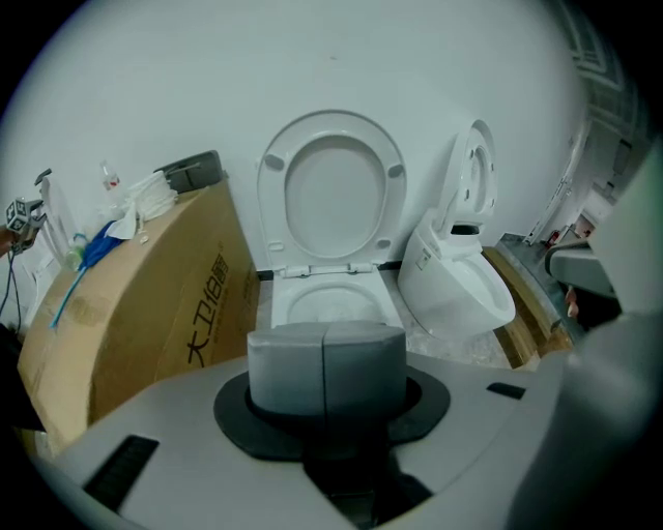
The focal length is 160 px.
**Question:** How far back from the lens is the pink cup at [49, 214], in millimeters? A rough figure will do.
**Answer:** No pink cup in this image

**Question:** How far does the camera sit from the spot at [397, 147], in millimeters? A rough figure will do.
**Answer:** 285

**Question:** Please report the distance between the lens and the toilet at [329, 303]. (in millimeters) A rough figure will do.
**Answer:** 561

